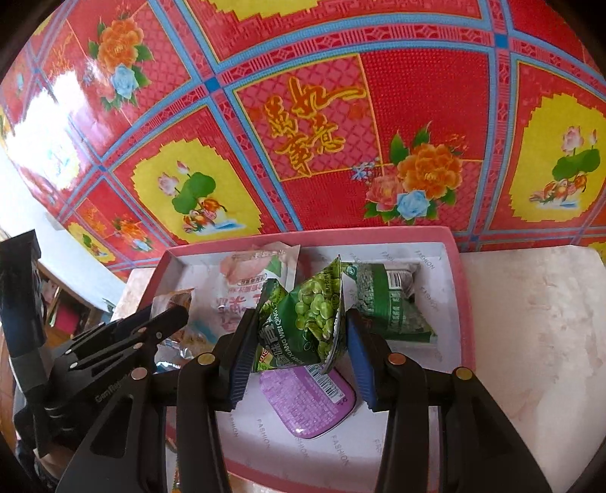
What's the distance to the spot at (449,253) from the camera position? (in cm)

13.5 centimetres

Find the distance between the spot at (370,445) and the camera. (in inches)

3.9 inches

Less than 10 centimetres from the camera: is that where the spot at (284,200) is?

no

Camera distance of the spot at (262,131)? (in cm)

11.5 centimetres

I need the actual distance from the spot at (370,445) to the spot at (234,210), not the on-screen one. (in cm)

18.9 centimetres

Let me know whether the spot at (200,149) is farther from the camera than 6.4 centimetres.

yes

